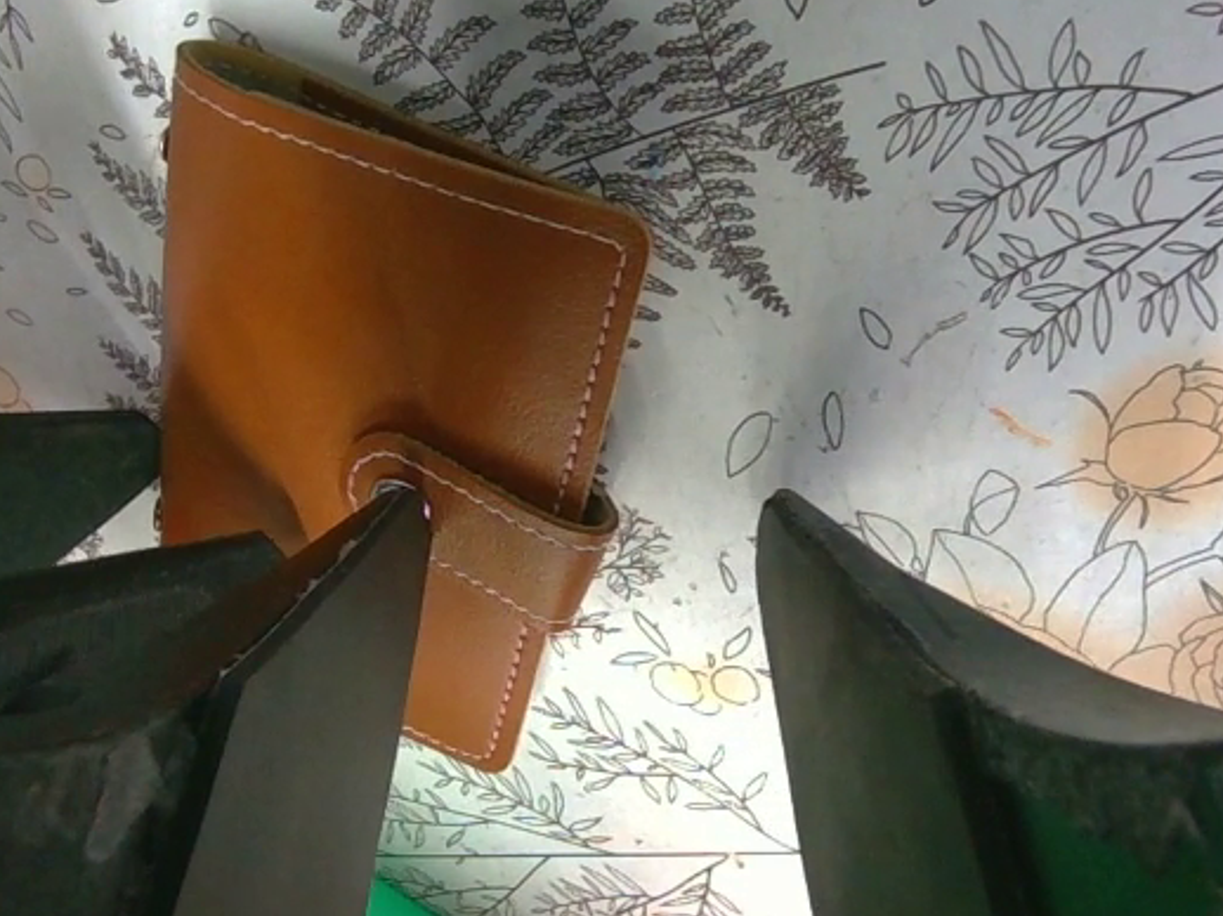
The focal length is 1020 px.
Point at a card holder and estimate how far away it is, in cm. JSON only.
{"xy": [397, 282], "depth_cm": 14.2}
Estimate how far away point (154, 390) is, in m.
0.193
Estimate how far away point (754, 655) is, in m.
0.167
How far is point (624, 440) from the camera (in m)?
0.159
